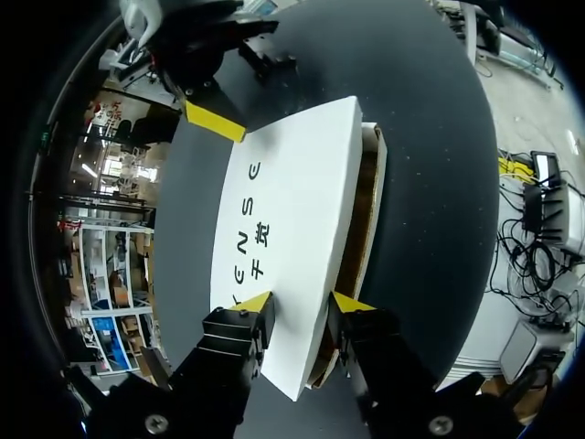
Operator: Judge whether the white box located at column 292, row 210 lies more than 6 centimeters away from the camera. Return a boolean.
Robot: true
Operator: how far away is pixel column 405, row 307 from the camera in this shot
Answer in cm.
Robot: 12.2 centimeters
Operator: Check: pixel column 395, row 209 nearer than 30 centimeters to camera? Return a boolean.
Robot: true
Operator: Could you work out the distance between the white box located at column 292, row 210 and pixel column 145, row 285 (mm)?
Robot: 3393 millimeters
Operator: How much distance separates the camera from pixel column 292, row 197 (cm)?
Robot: 11.7 centimeters
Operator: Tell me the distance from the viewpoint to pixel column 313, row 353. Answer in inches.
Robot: 4.2 inches
